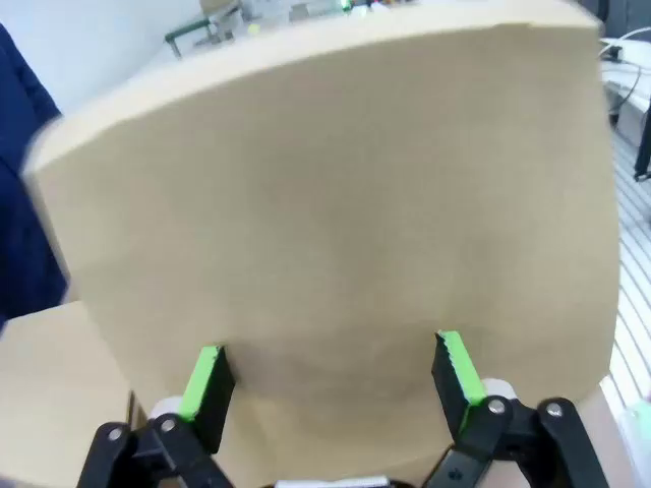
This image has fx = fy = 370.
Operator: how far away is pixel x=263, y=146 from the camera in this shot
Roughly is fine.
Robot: About 5 inches
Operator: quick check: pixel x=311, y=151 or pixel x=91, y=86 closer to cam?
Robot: Pixel x=311, y=151
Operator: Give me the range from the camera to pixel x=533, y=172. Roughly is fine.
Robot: About 5 inches
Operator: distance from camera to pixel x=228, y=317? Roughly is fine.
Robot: About 5 inches
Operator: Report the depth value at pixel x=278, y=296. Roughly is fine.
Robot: About 5 inches
